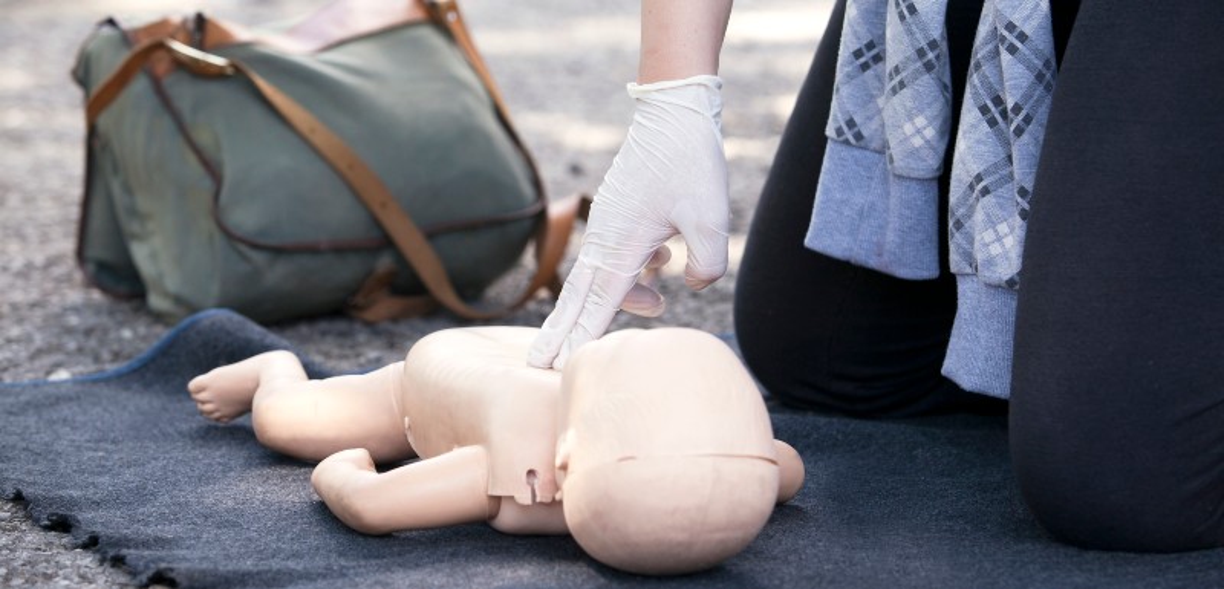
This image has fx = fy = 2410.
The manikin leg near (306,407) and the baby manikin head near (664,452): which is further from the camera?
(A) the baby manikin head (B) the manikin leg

B

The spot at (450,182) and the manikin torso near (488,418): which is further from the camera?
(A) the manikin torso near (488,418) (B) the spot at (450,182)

B

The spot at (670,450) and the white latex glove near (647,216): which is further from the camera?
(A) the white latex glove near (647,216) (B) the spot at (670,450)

A

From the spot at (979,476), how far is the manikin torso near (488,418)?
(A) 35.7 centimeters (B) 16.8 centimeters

A

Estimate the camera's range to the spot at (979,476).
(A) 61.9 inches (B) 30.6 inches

A

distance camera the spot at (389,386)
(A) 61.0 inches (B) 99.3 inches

A

